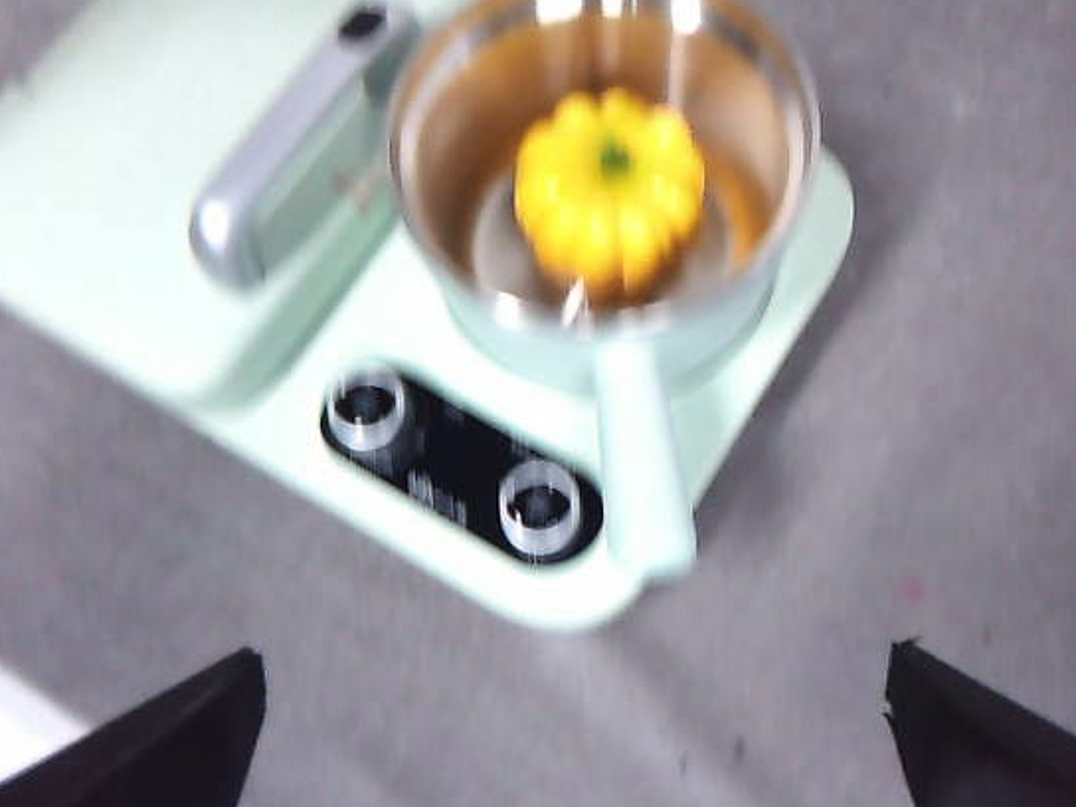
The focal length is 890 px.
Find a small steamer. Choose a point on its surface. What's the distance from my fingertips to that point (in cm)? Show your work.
Where the fingertips would meet: at (582, 675), depth ≈ 12.3 cm
Small steamer: at (610, 186), depth ≈ 35.2 cm
Ahead = object depth − fingertip depth = 35.2 − 12.3 = 22.9 cm
Right of the fingertips ≈ 1.3 cm
Down from the fingertips ≈ -13.8 cm
Distance = √(ahead² + right² + down²) = √(22.9² + 1.3² + (-13.8)²) = 26.8 cm
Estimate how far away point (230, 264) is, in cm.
35.5
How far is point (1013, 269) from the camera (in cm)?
44.9
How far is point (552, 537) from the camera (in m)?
0.358
